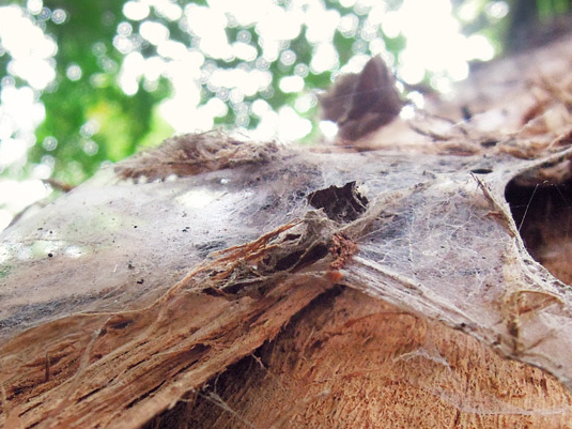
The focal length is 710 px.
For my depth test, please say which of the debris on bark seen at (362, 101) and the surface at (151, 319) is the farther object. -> debris on bark seen at (362, 101)
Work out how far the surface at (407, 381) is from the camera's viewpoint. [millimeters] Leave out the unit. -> 136
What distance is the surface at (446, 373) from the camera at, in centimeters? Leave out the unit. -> 13.7
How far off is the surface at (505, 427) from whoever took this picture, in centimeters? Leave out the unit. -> 12.5
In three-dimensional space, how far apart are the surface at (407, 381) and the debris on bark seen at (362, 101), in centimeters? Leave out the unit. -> 14.6
